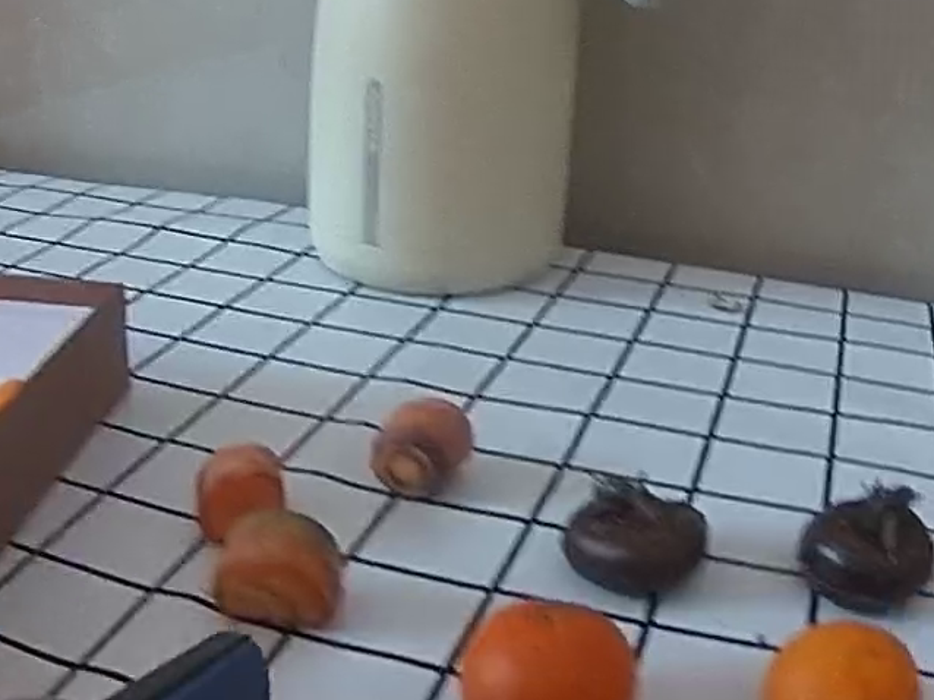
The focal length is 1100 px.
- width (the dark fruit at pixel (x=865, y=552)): 4.0 centimetres.
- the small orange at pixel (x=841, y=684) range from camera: 25.1 centimetres.
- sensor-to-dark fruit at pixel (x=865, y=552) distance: 31.8 centimetres.
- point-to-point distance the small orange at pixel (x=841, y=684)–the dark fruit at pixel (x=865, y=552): 7.3 centimetres.
